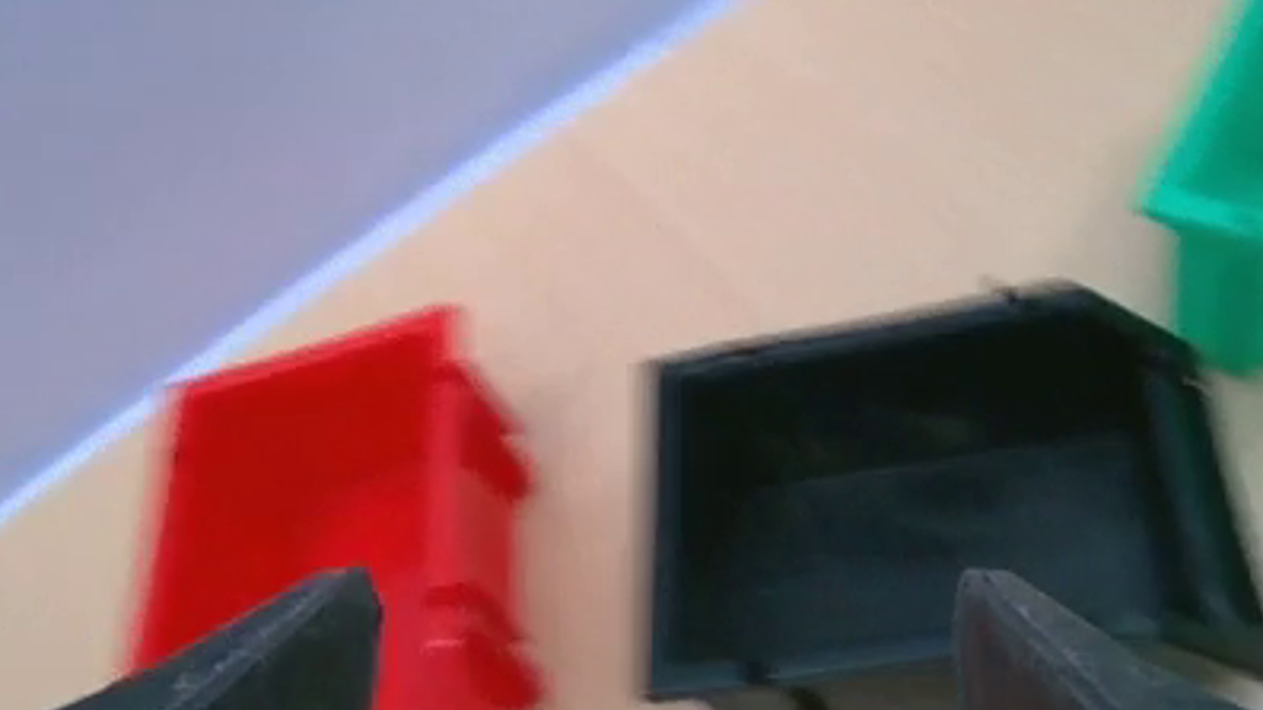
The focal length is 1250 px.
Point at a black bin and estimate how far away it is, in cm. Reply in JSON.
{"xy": [1025, 431], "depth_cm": 43.4}
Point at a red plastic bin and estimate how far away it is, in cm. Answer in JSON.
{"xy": [354, 453], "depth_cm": 49.7}
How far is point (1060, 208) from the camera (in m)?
0.497
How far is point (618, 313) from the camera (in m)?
0.534
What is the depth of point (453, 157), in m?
0.611
